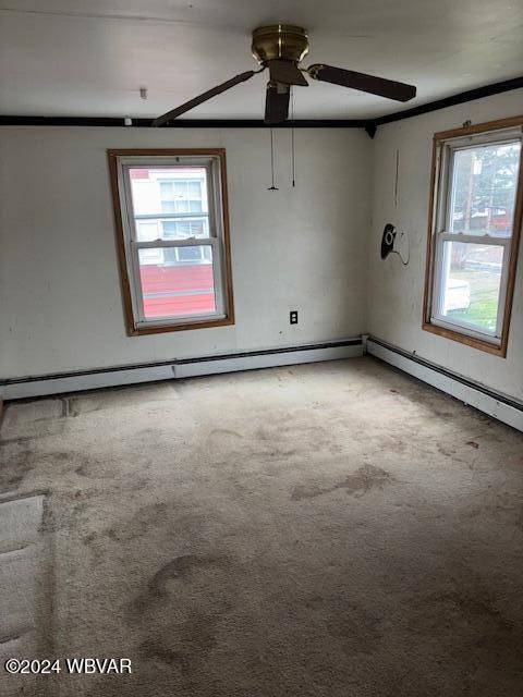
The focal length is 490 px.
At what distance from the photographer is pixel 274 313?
4820 mm

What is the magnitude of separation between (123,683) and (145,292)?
327 centimetres

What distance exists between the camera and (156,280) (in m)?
4.48

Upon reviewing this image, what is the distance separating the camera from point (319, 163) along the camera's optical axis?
15.1 feet

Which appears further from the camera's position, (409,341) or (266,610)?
(409,341)

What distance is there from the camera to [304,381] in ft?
14.9

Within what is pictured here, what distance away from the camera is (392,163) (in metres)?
4.46

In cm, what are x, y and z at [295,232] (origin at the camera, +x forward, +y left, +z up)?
(470, -33, 110)

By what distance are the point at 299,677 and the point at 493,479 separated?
5.61ft

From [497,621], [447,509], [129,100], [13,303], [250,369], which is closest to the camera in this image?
[497,621]

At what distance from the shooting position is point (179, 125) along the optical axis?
4.15 m

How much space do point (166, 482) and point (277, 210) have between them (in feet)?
9.02

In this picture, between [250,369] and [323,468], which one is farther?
[250,369]

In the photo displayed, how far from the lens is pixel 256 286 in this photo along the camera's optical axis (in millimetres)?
4691

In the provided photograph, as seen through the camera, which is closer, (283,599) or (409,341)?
(283,599)

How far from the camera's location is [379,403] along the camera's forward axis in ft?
13.1

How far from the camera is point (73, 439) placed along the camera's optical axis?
11.6ft

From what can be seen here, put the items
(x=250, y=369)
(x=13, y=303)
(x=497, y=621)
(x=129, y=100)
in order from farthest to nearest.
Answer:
(x=250, y=369)
(x=13, y=303)
(x=129, y=100)
(x=497, y=621)

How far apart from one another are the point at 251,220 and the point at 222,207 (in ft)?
0.96

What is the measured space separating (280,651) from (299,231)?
12.0 feet

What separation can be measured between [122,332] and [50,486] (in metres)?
1.75

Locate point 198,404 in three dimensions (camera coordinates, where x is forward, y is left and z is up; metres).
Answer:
(4.08, 0.52, -0.46)

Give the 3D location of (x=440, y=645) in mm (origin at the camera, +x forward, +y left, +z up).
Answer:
(1841, -669, -1108)
